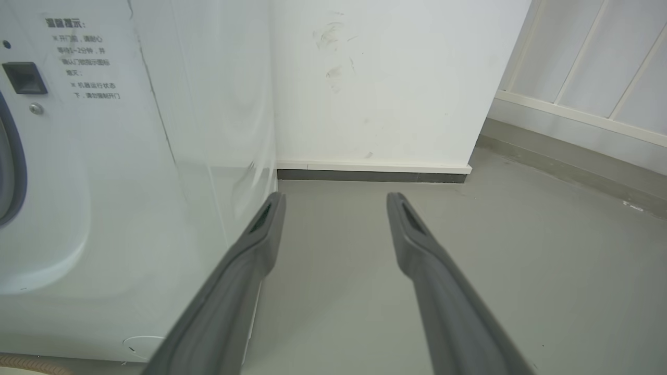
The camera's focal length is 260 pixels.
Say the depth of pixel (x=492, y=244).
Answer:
72.8 cm
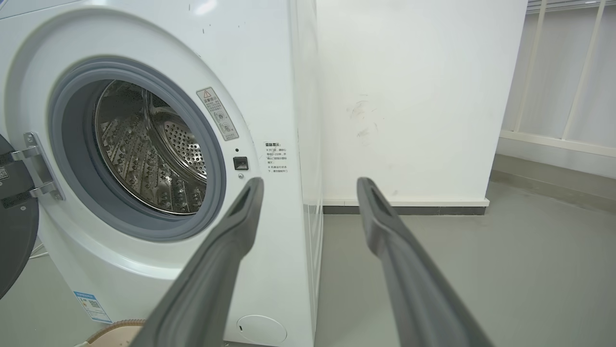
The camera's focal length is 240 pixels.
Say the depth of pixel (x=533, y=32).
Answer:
109.2 cm
